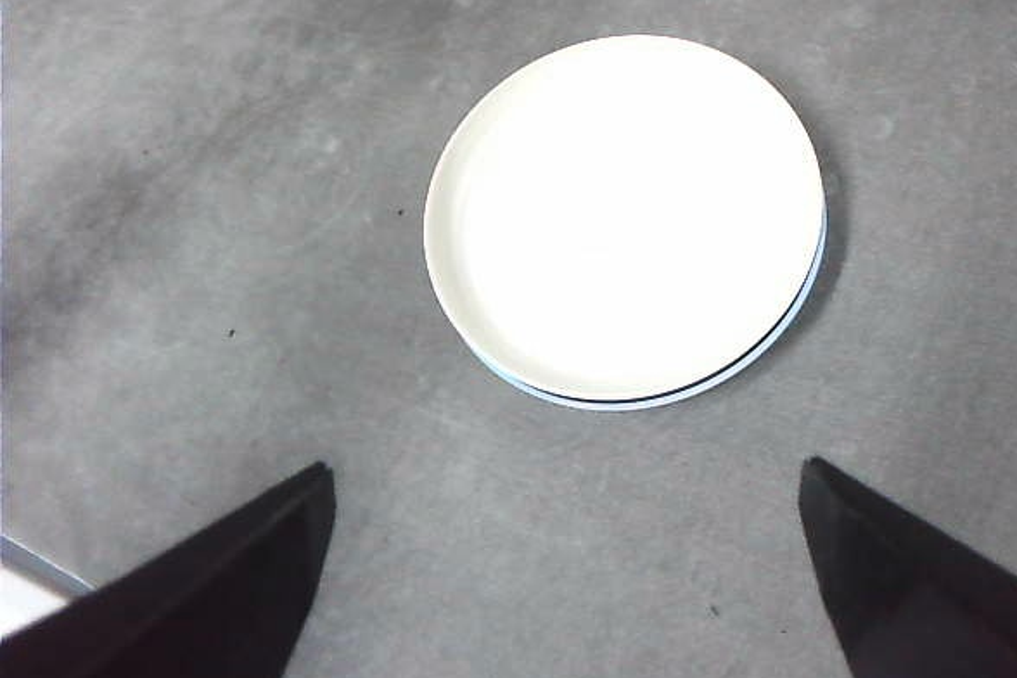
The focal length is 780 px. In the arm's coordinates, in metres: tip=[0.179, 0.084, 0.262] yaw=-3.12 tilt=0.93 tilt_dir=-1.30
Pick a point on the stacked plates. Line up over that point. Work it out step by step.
Stacked plates: at (623, 215)
Going straight down, the gripper lands at: (743, 648)
Error right in the image ≈ -0.039 m
Error up in the image ≈ 0.216 m
Image right, in the arm's axes = (cos(yaw), sin(yaw)) = (cos(-3.12), sin(-3.12)) = (-1.000, -0.022)
Image up, in the arm's axes = (-sin(yaw), cos(yaw)) = (0.022, -1.000)
Move = error right · image right + error up · image up = -0.039 · (-1.000, -0.022) + 0.216 · (0.022, -1.000) = (0.044, -0.215) m
New position = tip + move = (0.179, 0.084) + (0.044, -0.215) = (0.223, -0.131) m
Length of the move = √(0.044² + (-0.215)²) = 0.219 m
Already lined up (within 0.02 m)? 0.219 ≥ 0.02, so no
